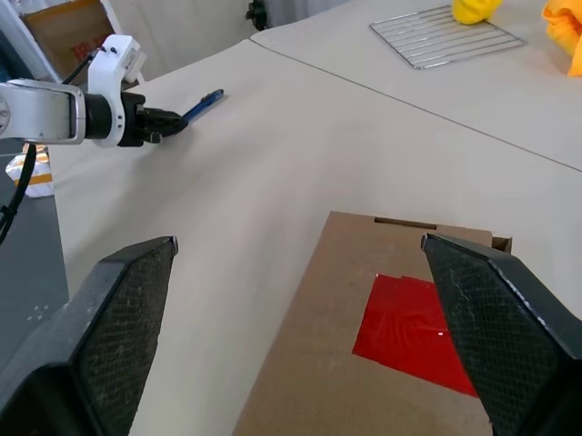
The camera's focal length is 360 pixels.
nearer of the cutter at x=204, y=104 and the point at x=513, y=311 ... The point at x=513, y=311
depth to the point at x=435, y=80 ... 435 mm
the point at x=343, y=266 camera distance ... 190 mm
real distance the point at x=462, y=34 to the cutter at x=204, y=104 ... 385 mm
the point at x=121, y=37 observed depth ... 387 mm
